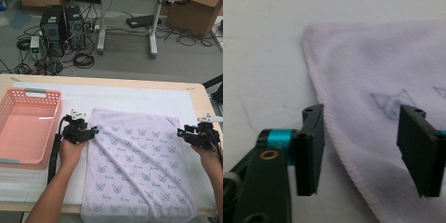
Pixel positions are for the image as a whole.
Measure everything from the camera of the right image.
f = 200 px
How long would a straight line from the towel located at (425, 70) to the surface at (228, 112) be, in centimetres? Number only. 14.7
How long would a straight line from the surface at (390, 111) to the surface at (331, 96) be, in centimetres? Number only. 3.7
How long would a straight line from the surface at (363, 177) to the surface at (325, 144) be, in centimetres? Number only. 2.4
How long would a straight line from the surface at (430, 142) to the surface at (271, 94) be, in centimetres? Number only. 10.1
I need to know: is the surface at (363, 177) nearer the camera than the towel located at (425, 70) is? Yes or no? yes
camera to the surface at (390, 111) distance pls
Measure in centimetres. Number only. 12.2
